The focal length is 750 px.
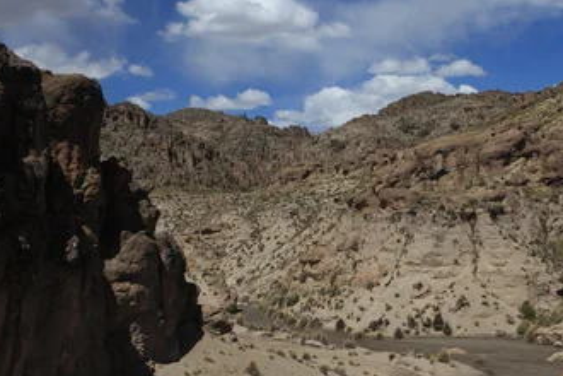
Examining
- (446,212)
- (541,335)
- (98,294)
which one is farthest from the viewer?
(446,212)

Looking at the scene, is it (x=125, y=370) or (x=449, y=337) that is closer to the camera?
(x=125, y=370)

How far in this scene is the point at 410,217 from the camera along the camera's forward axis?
5533 cm

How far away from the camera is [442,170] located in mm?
61347

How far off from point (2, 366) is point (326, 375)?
14.8m

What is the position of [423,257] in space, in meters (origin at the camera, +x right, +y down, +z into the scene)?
(9.94, 4.83, 51.47)

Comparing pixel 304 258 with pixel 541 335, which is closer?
pixel 541 335

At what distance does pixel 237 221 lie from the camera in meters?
79.7

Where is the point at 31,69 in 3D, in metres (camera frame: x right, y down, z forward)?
(-6.35, -3.04, 19.95)

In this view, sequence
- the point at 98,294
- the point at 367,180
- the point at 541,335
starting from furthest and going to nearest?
the point at 367,180 > the point at 541,335 > the point at 98,294

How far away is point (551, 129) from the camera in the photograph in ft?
190

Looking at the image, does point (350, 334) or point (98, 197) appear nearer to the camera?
point (98, 197)

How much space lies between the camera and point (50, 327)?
740 inches

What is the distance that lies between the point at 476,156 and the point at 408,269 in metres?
13.7

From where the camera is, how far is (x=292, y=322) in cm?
5140

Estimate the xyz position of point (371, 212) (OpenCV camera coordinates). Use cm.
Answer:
(709, 196, 5867)

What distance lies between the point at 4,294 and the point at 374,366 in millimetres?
20834

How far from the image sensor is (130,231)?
2588cm

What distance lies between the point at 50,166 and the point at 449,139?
2018 inches

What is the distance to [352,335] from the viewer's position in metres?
46.9

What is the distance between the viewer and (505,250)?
4929 cm

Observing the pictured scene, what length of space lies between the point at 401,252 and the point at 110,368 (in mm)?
33436

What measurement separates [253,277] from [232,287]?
192 centimetres
